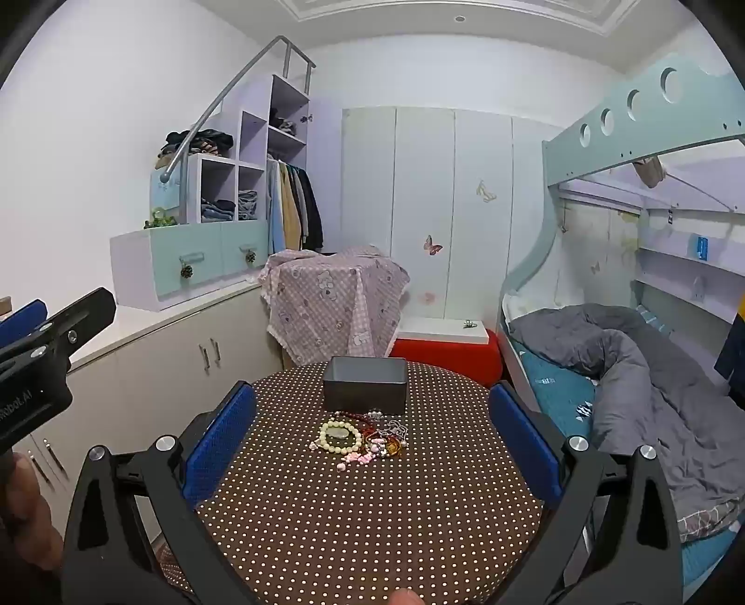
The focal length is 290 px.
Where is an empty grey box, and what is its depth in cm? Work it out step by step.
Location: (366, 384)
Endpoints: (323, 384), (407, 387)
Size in pixels = √((407 - 323)² + (387 - 384)²) = 84 px
Actual size ≈ 14.0 cm
Distance from the camera = focal length · actual size / size in pixels = 290 · 14.0 / 84 = 48.3 cm
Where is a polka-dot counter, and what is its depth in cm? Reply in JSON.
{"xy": [373, 512], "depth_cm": 27.5}
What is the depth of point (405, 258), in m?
1.86
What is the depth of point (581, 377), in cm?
98.8
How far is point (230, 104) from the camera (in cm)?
124.3
